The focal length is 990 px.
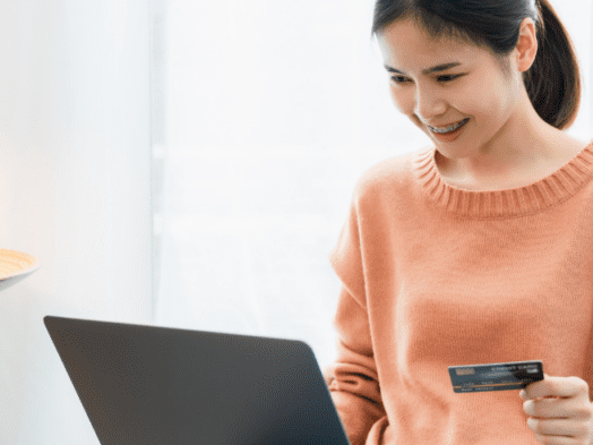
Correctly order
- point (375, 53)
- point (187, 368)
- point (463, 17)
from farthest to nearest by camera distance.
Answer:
1. point (375, 53)
2. point (463, 17)
3. point (187, 368)

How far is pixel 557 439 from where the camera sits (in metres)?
0.87

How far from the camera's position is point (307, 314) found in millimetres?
1687

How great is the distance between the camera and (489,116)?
0.99 metres

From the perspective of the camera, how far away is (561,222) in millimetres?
989

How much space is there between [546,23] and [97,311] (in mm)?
893

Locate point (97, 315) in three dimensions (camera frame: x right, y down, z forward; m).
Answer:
(-0.33, 0.15, 1.63)

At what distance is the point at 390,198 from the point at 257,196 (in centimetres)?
61

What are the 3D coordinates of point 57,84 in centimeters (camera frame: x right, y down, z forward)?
(-39, -22, 161)

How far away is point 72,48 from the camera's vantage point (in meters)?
1.60

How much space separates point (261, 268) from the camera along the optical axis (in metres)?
1.69

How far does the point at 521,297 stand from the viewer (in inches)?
38.5

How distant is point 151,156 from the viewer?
165 centimetres

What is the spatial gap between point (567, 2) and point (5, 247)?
3.26ft

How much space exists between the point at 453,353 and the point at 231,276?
73cm

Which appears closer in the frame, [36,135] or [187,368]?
[187,368]

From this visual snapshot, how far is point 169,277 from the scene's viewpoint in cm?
171

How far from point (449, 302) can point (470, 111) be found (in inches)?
7.6

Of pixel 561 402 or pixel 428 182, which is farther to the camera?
pixel 428 182

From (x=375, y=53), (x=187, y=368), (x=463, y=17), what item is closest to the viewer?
(x=187, y=368)

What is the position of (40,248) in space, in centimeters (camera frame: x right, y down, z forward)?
(-42, 4, 162)

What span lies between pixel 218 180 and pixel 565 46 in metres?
0.76

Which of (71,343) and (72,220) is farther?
(72,220)
